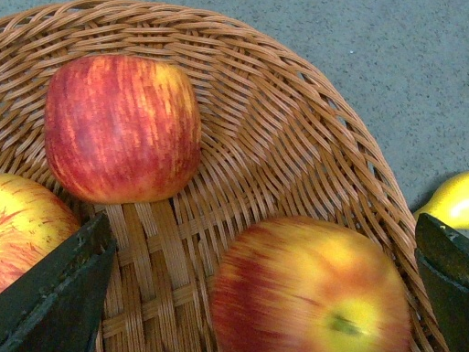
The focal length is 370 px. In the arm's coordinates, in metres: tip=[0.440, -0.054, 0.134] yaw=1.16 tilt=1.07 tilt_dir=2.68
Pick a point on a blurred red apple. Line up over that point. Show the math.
Blurred red apple: at (310, 293)
Where the gripper would land: (236, 255)
Error right in the picture ≈ 0.022 m
Error up in the picture ≈ -0.015 m
Picture right, in the arm's axes = (cos(yaw), sin(yaw)) = (cos(1.16), sin(1.16)) = (0.399, 0.917)
Picture up, in the arm's axes = (-sin(yaw), cos(yaw)) = (-0.917, 0.399)
Move = error right × picture right + error up × picture up = 0.022 × (0.399, 0.917) + (-0.015) × (-0.917, 0.399) = (0.023, 0.014) m
New position = tip + move = (0.440, -0.054) + (0.023, 0.014) = (0.463, -0.040) m
Length of the move = √(0.023² + 0.014²) = 0.027 m
Already lined up (within 0.02 m)? 0.027 ≥ 0.02, so no
